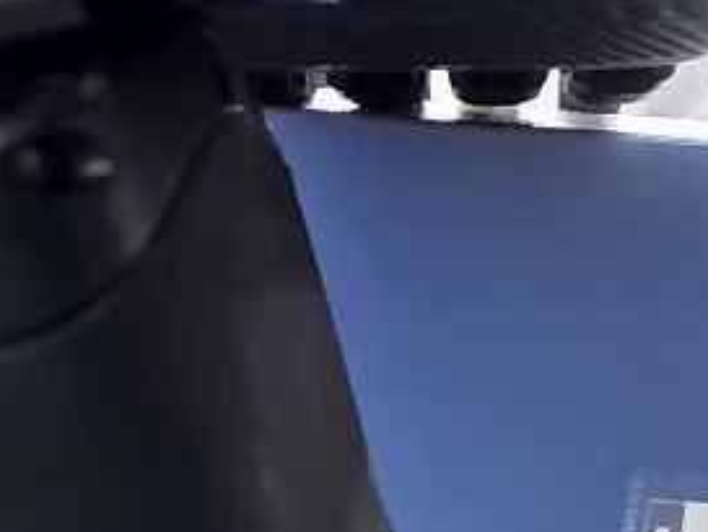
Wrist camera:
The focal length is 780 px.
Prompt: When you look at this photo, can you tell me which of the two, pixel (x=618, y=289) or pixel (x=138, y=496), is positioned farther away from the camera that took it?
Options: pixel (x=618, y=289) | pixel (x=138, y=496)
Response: pixel (x=618, y=289)

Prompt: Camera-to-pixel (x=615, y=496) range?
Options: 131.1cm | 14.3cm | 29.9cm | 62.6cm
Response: 14.3cm

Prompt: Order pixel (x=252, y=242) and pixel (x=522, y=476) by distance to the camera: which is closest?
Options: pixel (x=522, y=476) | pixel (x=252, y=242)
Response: pixel (x=252, y=242)

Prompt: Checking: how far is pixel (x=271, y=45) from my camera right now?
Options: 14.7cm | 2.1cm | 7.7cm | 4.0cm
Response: 7.7cm

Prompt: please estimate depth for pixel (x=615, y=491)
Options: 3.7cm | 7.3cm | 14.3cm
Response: 14.3cm

